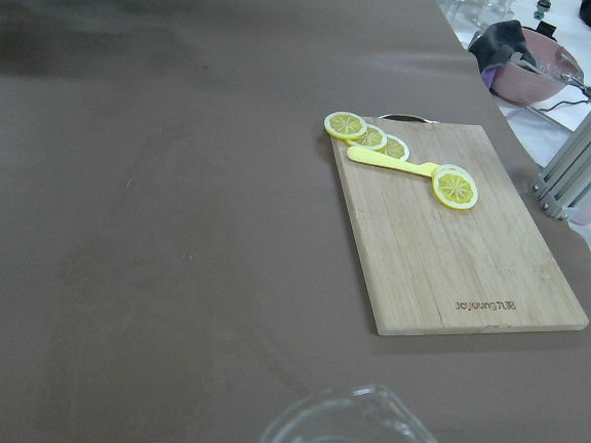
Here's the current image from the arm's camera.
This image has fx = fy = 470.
Tell me if the spot at (328, 364) is farther away than the spot at (508, 53).
Nope
How far back from the lens is the spot at (304, 330), in cm?
~45.4 cm
Estimate depth: the spot at (291, 386). Use cm.
~41.6 cm
Is the spot at (393, 199) at less than 100 cm from the camera?
Yep
Work out how far the spot at (444, 348) is from the camera's viewpoint. Use cm.
~47.0 cm
What's the distance from my viewpoint to the spot at (488, 93), in cm?
~80.7 cm
Please compute the straight-line distance between the spot at (444, 348) and the spot at (488, 93). Use cm.
~51.3 cm
